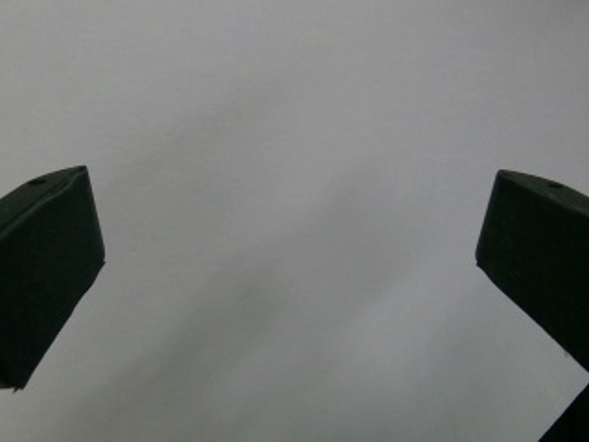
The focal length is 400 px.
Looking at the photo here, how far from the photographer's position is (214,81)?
193mm

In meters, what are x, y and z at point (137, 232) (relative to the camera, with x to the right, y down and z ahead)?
(-0.065, 0.005, 0.160)

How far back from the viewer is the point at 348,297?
157 millimetres

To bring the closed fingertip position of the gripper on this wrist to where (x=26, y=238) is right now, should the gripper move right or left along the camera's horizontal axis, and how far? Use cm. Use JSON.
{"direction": "left", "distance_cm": 4.2}

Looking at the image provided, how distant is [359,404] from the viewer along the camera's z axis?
143 mm

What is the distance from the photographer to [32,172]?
0.546ft

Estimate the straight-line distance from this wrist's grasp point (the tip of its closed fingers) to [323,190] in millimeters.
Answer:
69

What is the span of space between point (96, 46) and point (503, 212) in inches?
7.93

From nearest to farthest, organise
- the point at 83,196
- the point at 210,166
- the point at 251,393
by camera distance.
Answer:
1. the point at 83,196
2. the point at 251,393
3. the point at 210,166

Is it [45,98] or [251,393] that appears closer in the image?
[251,393]

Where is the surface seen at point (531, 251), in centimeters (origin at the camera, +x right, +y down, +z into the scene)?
(4.4, 0.6, 7.8)

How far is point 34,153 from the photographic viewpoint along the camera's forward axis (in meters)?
0.17

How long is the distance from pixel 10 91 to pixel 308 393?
0.19 meters

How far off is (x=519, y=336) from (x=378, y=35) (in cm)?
15.7

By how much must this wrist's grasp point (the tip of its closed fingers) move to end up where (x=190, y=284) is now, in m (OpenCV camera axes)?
(-0.038, 0.029, 0.046)

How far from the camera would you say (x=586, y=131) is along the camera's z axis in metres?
0.20

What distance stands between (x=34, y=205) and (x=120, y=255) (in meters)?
0.09

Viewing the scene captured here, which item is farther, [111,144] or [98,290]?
[111,144]

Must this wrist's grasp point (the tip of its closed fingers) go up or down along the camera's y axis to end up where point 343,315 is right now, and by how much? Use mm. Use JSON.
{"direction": "down", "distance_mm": 41}

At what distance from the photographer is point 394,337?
0.15 m

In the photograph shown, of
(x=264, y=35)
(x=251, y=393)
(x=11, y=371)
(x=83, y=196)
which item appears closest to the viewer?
(x=11, y=371)

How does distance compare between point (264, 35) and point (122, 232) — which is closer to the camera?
point (122, 232)

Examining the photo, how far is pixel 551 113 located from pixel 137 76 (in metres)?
0.20

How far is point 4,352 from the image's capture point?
0.194ft

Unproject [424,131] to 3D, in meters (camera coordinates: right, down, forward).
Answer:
(0.060, -0.042, 0.191)

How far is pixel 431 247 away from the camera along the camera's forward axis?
168 mm

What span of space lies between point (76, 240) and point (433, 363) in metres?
0.13
